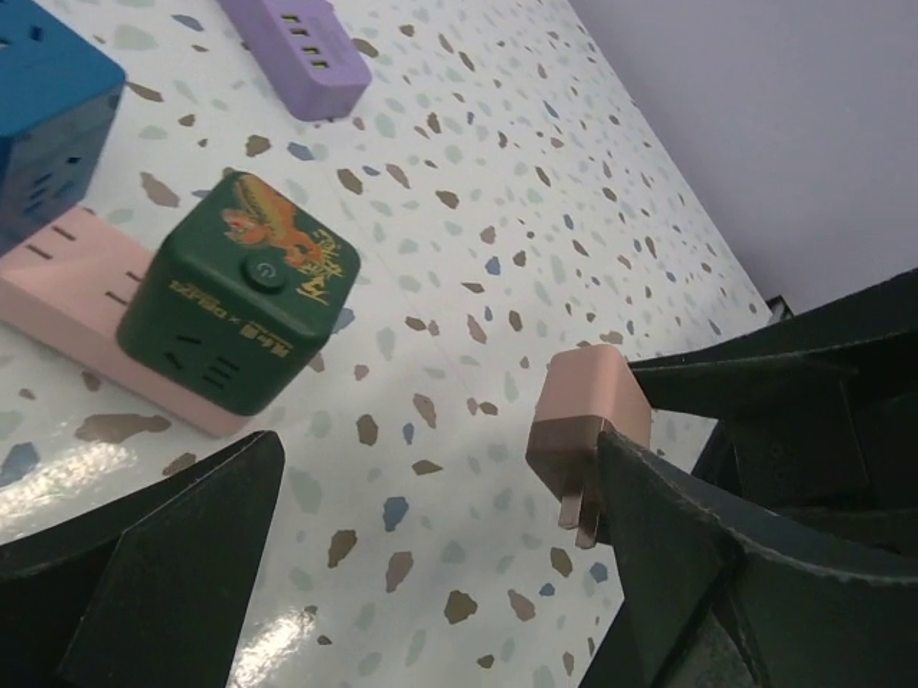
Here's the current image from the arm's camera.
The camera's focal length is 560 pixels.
Scanning the gripper right-to-left across the camera view, does it line up with the pink power strip at <72, 278> after or before crossing where it is now?
=> after
To widen the gap between the plug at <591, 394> and the pink power strip at <72, 278> by moving only the plug, should it be shoved right or left in the image?
=> right
Does a tool sliding straight from the green cube socket to the plug move toward the image's left edge?
=> no
To bring the green cube socket to the middle of the view, should the viewport pan left or right?
=> left
Would the purple power strip at <301, 46> need a longer hook than the pink power strip at <72, 278> to pull it in to the camera?
=> yes
Which side border of the image, right or left, has more space between it and the purple power strip at <301, 46>?
=> right
